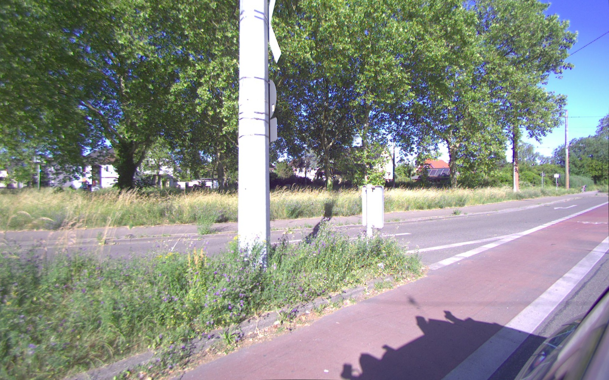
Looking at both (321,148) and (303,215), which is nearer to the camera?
(303,215)

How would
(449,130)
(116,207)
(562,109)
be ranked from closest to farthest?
(116,207) → (562,109) → (449,130)

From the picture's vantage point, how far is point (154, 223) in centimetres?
1141

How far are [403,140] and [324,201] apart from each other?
22.1 m

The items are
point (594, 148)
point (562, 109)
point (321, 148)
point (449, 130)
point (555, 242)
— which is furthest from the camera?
point (594, 148)

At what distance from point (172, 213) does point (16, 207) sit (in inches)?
210

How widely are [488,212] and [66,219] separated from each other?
62.1ft

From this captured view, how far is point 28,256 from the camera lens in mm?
7031

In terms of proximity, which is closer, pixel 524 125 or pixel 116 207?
pixel 116 207

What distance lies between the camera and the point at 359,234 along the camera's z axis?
1002 centimetres

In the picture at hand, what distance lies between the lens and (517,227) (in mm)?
10962

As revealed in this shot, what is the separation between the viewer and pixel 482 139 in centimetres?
2465

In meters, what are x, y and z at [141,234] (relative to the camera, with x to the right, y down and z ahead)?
(-4.74, 1.38, 9.42)

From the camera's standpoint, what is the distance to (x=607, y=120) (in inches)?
2838

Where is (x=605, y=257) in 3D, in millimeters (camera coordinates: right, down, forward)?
(6252, 1397, 6449)

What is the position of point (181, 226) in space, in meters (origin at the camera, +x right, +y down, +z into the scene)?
(-4.22, 1.37, 11.14)

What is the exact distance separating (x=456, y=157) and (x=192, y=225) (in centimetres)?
2513

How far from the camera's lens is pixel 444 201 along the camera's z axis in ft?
59.6

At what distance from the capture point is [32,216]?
1067 cm

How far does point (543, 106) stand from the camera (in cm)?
2209

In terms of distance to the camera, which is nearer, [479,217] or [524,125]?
[479,217]

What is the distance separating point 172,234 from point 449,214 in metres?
12.2

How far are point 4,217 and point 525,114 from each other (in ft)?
97.0
